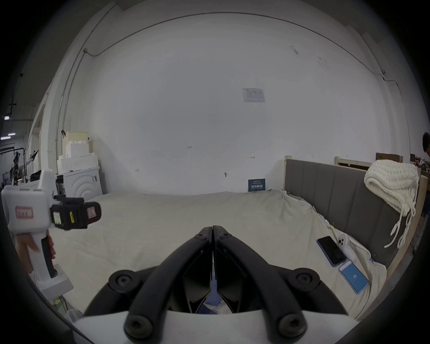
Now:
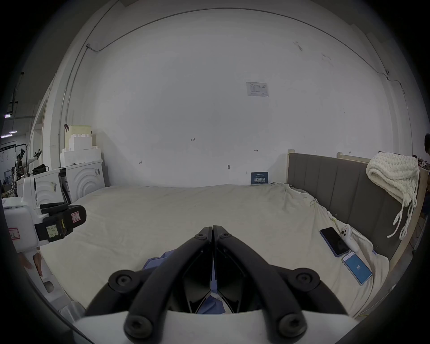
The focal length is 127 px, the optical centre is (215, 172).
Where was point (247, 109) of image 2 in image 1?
[243, 116]
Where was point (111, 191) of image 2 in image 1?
[108, 199]
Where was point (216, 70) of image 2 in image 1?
[211, 76]
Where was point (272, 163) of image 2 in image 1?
[269, 170]
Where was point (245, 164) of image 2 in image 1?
[241, 171]
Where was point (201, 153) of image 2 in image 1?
[197, 161]
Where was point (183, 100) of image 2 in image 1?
[179, 107]
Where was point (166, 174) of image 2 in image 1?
[163, 182]
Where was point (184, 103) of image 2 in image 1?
[180, 110]
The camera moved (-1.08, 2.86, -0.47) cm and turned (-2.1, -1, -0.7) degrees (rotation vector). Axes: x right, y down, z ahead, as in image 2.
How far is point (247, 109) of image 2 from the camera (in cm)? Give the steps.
In image 1: (243, 116)
Lens distortion: too large to triangulate
Depth ≈ 111.5 cm
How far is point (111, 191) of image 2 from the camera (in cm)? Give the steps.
In image 1: (108, 199)
Lens distortion: too large to triangulate
Depth ≈ 101.0 cm
